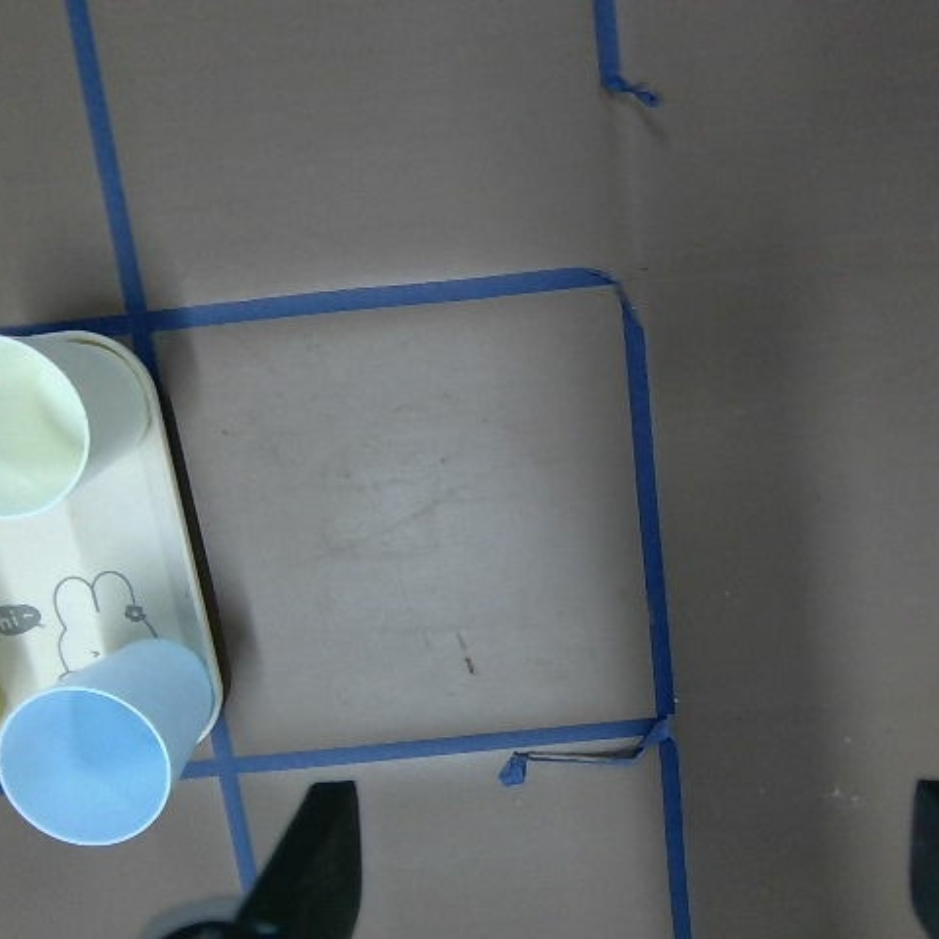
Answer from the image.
How far should the hand move laterally to line up with the cup at pixel (92, 752)?
[A] left by 10 inches [B] right by 10 inches

A

Tell me whether the jaws would still fall short of the cup at pixel (92, 752) once pushed 20 inches along their axis.
[A] No [B] Yes

A

